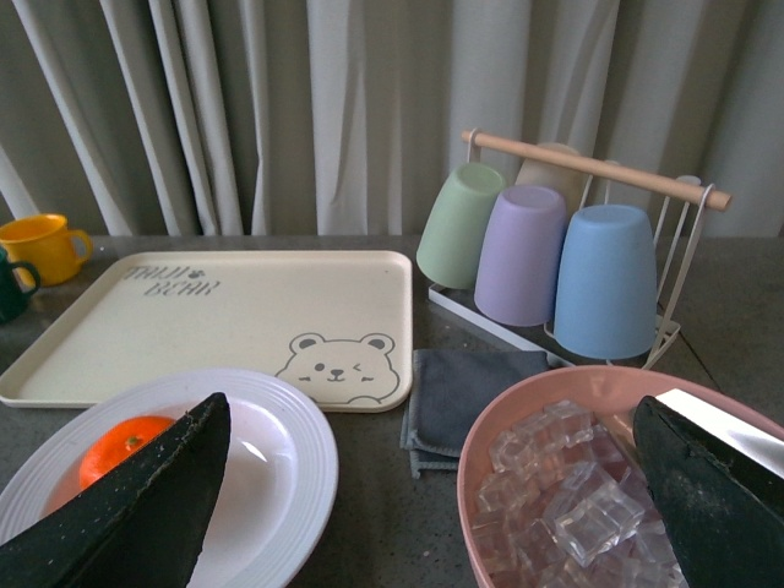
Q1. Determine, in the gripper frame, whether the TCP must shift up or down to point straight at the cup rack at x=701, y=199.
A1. Down

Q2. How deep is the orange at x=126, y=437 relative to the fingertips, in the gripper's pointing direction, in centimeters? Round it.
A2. About 15 cm

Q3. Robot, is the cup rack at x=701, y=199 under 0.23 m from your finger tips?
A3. No

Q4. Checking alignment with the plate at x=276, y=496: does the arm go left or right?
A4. Left

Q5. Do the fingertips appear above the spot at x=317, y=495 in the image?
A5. Yes

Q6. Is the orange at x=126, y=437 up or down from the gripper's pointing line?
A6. Down

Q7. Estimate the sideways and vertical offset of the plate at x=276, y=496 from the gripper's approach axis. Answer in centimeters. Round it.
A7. 9 cm to the left / 21 cm down

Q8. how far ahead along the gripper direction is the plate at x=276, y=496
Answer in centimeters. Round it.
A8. About 14 cm

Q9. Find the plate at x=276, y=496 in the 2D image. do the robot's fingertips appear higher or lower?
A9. Higher

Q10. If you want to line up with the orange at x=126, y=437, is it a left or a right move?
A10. Left

